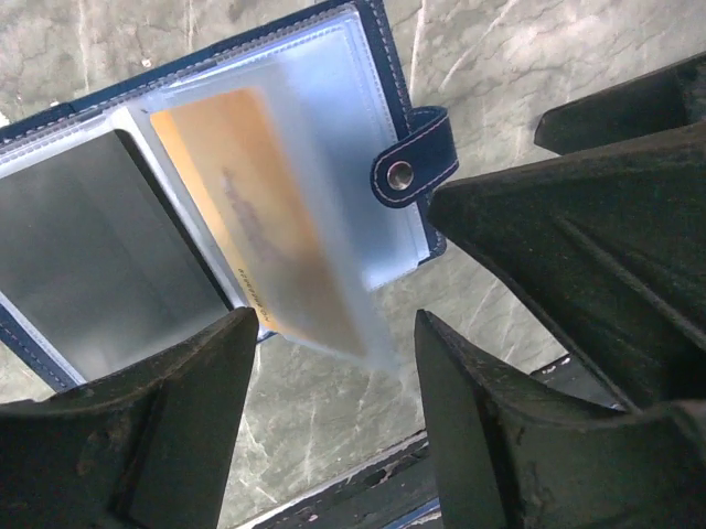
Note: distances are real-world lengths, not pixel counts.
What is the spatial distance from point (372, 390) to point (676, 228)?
0.155 meters

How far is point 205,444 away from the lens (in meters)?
0.097

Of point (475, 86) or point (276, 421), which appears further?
point (276, 421)

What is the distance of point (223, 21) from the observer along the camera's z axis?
0.131 m

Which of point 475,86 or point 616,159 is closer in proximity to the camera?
point 616,159

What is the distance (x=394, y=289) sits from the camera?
192 mm

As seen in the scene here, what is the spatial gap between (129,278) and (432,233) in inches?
4.51

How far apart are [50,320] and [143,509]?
9.6 centimetres

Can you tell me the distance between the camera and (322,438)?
21.3cm

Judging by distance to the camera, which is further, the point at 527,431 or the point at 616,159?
the point at 616,159

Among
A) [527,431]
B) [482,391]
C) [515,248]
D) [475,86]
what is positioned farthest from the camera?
[475,86]

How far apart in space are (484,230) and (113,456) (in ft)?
0.314

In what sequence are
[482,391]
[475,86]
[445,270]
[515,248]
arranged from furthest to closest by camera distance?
[445,270] → [475,86] → [515,248] → [482,391]

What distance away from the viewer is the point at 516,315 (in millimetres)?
226

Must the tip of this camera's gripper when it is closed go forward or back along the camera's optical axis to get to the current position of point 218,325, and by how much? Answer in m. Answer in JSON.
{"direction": "back", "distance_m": 0.027}

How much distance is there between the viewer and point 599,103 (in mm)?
155

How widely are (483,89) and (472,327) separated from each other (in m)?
0.113

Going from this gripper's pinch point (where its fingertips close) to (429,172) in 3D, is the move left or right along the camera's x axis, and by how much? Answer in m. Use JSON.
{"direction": "right", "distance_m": 0.026}

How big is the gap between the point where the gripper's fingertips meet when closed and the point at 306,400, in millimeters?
71

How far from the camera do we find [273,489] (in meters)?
0.216

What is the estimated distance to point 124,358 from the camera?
0.154 m

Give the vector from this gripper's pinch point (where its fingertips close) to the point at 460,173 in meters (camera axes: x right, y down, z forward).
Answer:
(0.044, -0.058, 0.031)

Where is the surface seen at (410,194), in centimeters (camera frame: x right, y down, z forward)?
(2.1, -2.6, 15.2)

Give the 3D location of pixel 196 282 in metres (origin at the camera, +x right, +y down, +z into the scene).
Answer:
(-0.055, 0.005, 0.153)

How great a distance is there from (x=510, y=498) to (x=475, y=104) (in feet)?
0.487

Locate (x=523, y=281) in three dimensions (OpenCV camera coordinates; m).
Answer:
(0.046, 0.004, 0.114)

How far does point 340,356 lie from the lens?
0.197 metres
